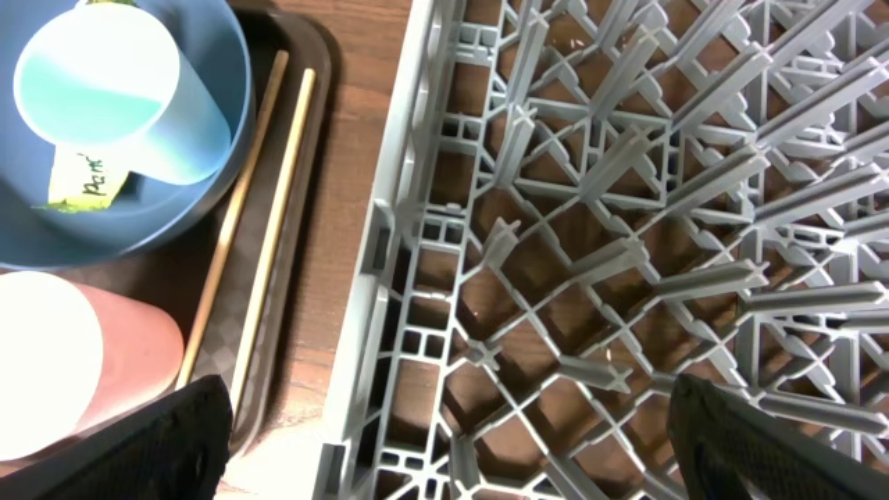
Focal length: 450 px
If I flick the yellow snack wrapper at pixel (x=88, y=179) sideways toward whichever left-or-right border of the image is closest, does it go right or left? left
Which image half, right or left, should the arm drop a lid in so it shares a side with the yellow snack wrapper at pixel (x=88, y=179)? left
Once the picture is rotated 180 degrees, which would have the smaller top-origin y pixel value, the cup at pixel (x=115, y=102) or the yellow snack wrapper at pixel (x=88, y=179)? the yellow snack wrapper
